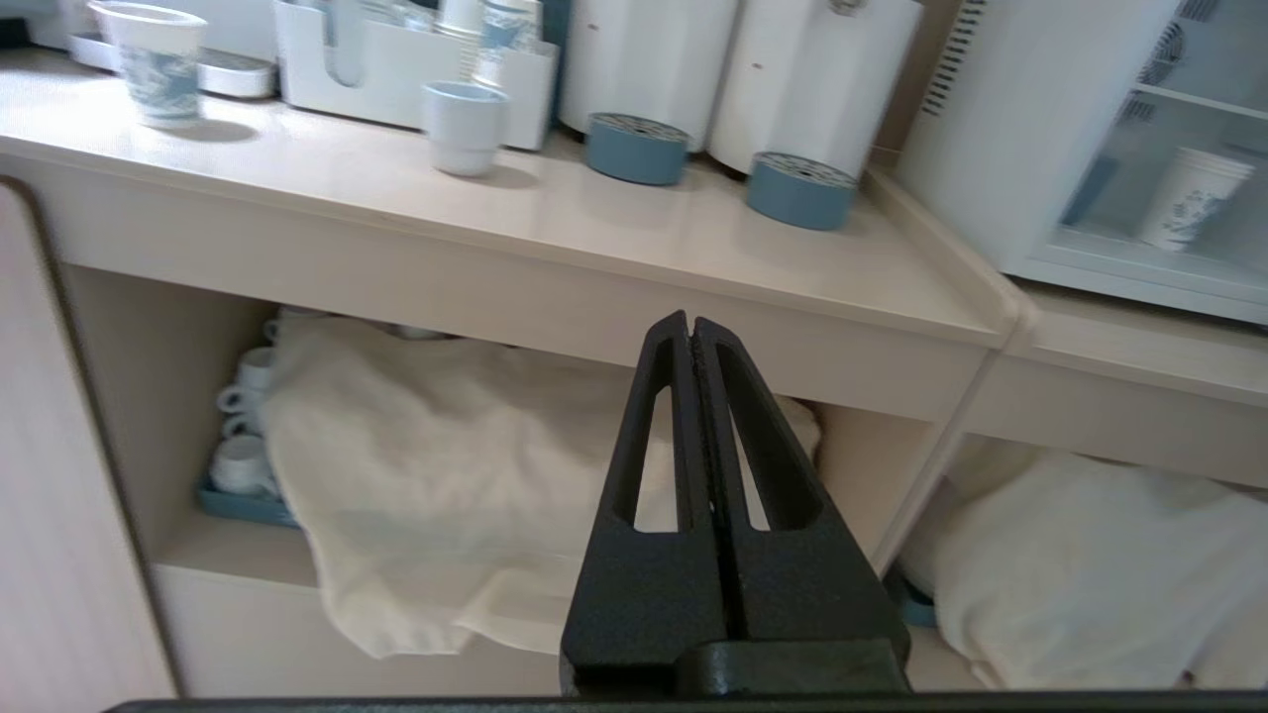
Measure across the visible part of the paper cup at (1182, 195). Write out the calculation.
Actual size ≈ 6.6 cm
Edge pixels: (1160, 183), (1217, 214)
Size in pixels = sqrt((1217 - 1160)^2 + (214 - 183)^2) = 65 px
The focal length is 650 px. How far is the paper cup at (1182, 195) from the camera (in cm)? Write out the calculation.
Depth = focal length * actual size / size in pixels = 650 * 6.6 / 65 = 66.0 cm
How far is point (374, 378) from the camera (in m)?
0.814
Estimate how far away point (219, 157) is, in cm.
54.1
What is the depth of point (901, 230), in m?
0.766
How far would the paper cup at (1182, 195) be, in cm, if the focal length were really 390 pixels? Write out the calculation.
Depth = focal length * actual size / size in pixels = 390 * 6.6 / 65 = 39.6 cm
